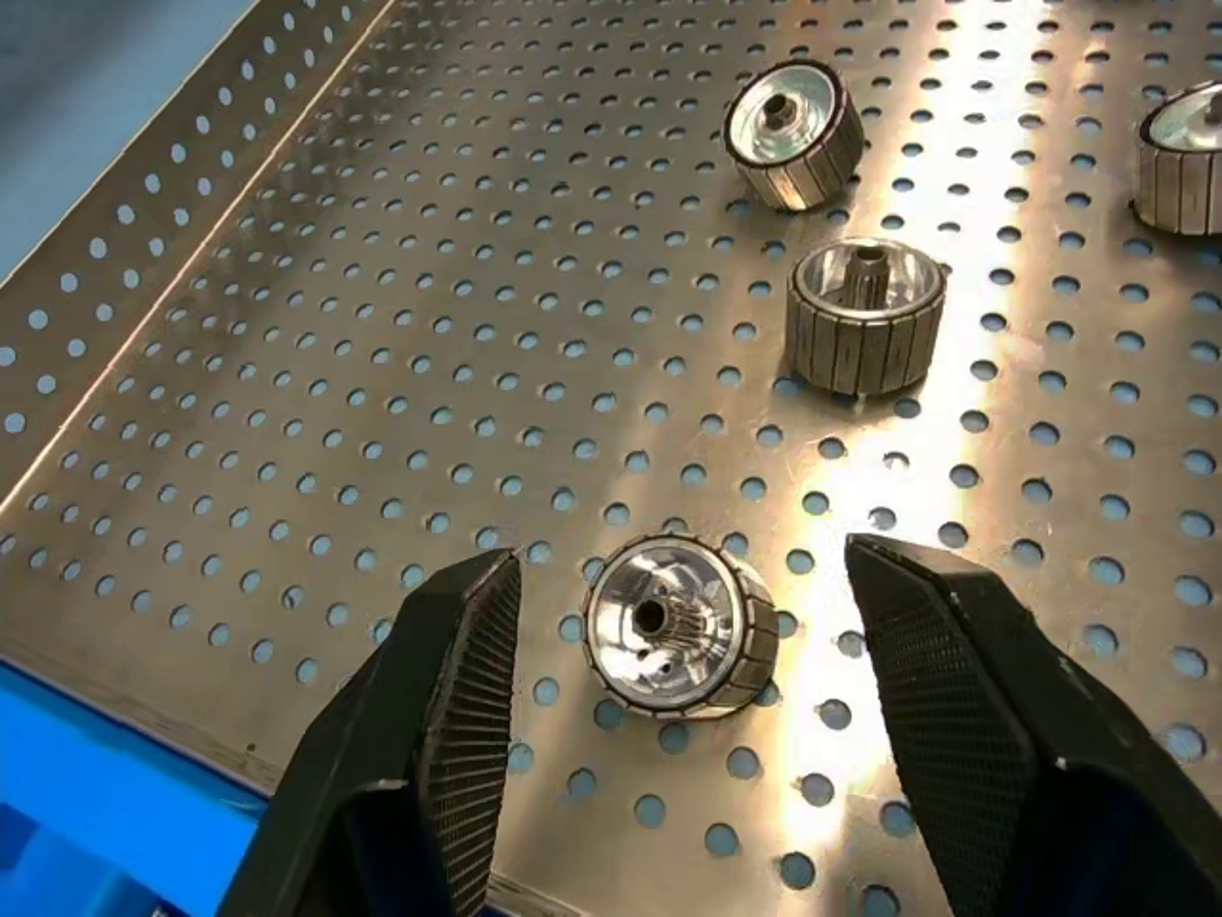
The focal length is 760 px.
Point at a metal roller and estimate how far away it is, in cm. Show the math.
Location: (867, 297)
Edge pixels: (862, 394), (868, 240)
Size in the image = √((868 − 862)² + (394 − 240)²) = 154 px
Real size ≈ 3.7 cm
Distance = focal length × real size / size in the image = 760 × 3.7 / 154 = 18.3 cm
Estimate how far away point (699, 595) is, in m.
0.151
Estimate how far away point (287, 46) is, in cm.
29.4
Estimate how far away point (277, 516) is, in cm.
21.4
